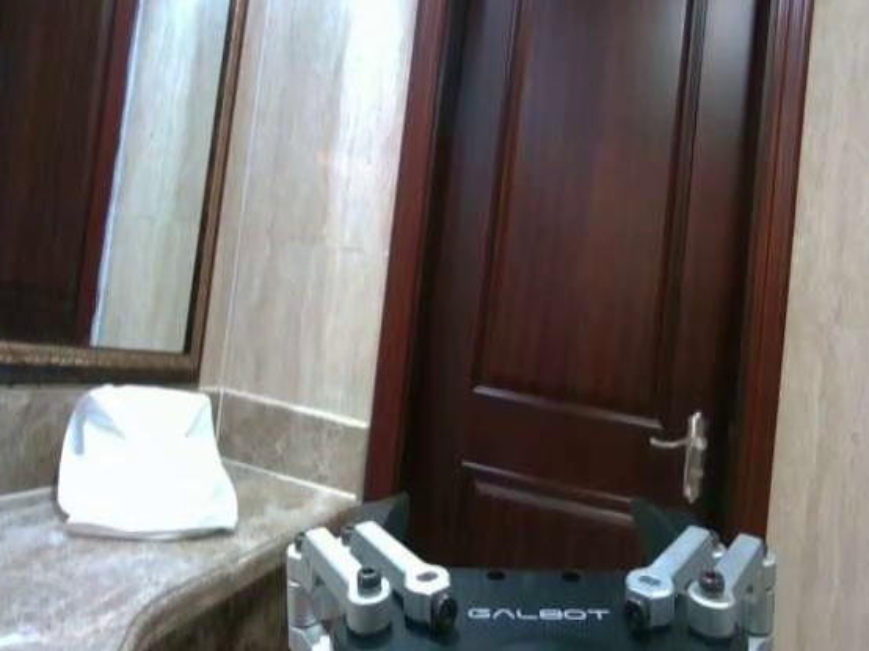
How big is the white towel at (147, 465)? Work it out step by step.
Actual size ~ 21.9 cm
Opposite edges: (147, 388), (147, 537)
Apparent size = 537 - 388 = 149 px
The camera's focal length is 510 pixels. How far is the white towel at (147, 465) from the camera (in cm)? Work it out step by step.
Distance = focal length * actual size / apparent size = 510 * 21.9 / 149 = 75.0 cm
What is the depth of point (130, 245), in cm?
117.4
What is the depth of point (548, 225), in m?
1.142
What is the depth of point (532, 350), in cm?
112.8
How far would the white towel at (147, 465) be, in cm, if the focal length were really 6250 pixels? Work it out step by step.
Distance = focal length * actual size / apparent size = 6250 * 21.9 / 149 = 918.6 cm
